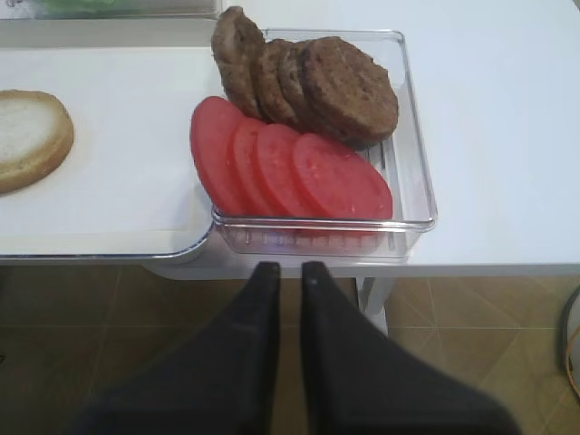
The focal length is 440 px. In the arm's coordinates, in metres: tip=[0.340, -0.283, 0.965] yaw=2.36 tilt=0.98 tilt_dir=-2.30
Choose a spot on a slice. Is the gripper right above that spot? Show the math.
Slice: pixel (37, 130)
Where the gripper would land: (311, 402)
Offset right in the picture ~ -0.199 m
Offset up in the picture ~ 0.187 m
Picture right, in the arm's axes = (cos(yaw), sin(yaw)) = (cos(2.36), sin(2.36)) = (-0.710, 0.704)
Picture up, in the arm's axes = (-sin(yaw), cos(yaw)) = (-0.704, -0.710)
Move = offset right * picture right + offset up * picture up = -0.199 * (-0.710, 0.704) + 0.187 * (-0.704, -0.710) = (0.010, -0.273) m
New position = tip + move = (0.340, -0.283) + (0.010, -0.273) = (0.350, -0.556) m
Distance to move = sqrt(0.010**2 + (-0.273)**2) = 0.273 m
Lined up (within 0.02 m)? 0.273 >= 0.02, so no
